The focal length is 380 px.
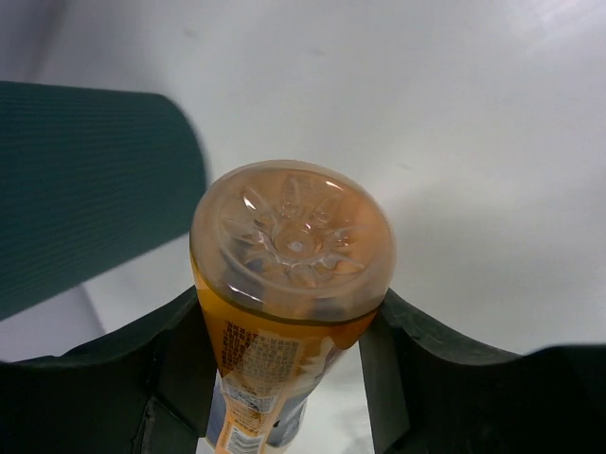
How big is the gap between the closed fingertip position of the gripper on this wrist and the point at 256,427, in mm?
63

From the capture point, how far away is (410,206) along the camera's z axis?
26.9cm

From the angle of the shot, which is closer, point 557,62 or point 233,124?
point 557,62

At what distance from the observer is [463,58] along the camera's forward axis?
0.224 m

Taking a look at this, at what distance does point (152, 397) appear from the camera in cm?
7.5

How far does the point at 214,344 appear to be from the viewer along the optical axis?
0.116 m

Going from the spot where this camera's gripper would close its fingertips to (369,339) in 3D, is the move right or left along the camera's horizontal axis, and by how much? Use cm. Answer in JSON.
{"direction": "right", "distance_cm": 2.5}

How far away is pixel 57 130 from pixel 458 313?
319 millimetres

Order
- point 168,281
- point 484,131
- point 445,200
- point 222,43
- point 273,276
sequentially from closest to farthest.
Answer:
point 273,276, point 484,131, point 445,200, point 222,43, point 168,281

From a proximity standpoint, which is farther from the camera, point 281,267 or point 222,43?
point 222,43

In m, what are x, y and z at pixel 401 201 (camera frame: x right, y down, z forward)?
(0.070, -0.020, 0.272)

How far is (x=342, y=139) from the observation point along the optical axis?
11.32 inches

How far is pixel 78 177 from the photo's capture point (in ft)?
0.906

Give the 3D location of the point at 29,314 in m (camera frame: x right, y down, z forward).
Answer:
(-0.482, 0.149, 0.648)

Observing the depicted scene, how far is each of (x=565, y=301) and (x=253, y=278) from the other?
216 mm

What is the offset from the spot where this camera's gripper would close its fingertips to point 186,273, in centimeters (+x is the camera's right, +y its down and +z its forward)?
(-14.5, 3.6, 32.3)

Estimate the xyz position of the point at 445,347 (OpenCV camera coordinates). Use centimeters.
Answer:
(2.8, 2.3, 7.3)

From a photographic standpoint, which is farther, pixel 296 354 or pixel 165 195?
pixel 165 195

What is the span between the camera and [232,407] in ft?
0.474

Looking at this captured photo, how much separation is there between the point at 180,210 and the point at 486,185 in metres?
0.268

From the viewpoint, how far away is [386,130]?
0.869 feet

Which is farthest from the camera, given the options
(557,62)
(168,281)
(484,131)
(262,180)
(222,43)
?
(168,281)

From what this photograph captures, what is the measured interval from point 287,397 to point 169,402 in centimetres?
5.6

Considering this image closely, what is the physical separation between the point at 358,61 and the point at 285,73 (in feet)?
0.219

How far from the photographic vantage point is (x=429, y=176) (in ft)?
0.838

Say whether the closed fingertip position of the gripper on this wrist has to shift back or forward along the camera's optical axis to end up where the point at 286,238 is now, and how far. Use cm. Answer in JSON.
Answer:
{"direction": "back", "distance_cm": 3.7}

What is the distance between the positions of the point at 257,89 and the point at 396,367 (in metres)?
0.293
